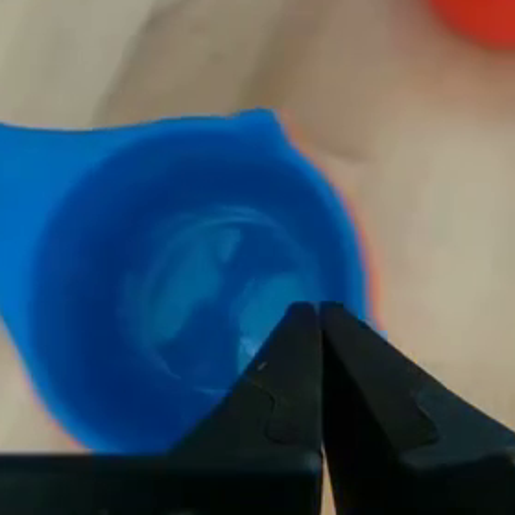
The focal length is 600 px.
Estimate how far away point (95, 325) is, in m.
0.15
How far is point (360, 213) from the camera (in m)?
0.19
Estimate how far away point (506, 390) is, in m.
0.17
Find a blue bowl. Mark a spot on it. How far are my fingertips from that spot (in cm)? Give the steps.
Where the fingertips would meet: pixel (320, 327), depth ≈ 10.9 cm
Blue bowl: pixel (179, 283), depth ≈ 16.8 cm
Ahead = object depth − fingertip depth = 16.8 − 10.9 = 5.9 cm
Right of the fingertips ≈ -3.4 cm
Down from the fingertips ≈ -0.2 cm
Straight-line distance = √(ahead² + right² + down²) = √(5.9² + (-3.4)² + (-0.2)²) = 6.8 cm
